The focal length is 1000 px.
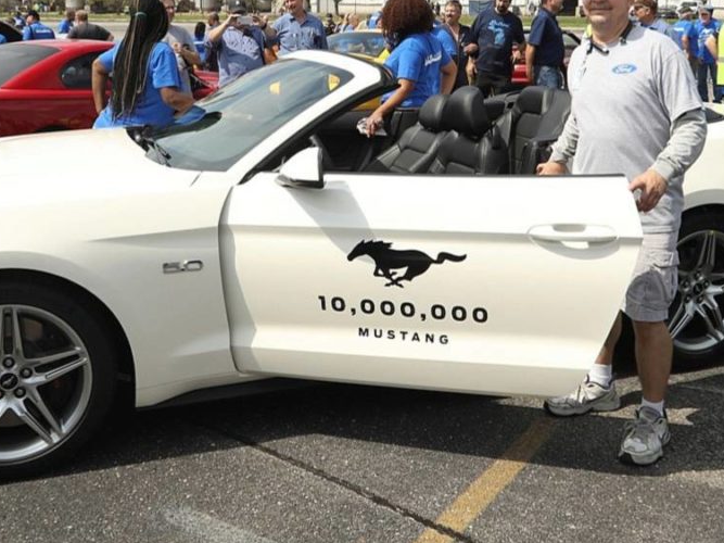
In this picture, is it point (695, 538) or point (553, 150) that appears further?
point (553, 150)

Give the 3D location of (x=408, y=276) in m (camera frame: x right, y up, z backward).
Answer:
(0.16, -0.01, -3.46)

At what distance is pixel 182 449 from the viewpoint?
12.2ft

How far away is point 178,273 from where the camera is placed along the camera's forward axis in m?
3.43

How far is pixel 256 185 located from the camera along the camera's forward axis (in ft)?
11.6

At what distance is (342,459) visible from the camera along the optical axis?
3.65 metres

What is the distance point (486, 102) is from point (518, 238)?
139 centimetres

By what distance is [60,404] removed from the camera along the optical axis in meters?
3.52

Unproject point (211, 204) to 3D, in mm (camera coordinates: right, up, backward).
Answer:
(-525, 235, -3467)

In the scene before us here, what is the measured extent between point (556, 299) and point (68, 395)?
1.72 metres

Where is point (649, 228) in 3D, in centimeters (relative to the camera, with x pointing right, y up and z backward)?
(101, 15, -350)

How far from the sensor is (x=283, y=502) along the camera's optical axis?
3.35m

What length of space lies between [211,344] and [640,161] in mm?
1647

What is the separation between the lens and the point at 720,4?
7221 cm

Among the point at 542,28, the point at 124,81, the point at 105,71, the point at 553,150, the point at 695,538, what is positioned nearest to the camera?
the point at 695,538

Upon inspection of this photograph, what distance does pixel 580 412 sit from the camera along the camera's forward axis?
4.06m

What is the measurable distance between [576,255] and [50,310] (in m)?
1.76

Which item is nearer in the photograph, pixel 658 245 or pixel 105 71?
pixel 658 245

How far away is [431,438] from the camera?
3.84m

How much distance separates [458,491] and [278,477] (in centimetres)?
62

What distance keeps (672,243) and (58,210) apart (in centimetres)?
212

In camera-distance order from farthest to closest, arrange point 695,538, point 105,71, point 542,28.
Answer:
point 542,28 > point 105,71 > point 695,538
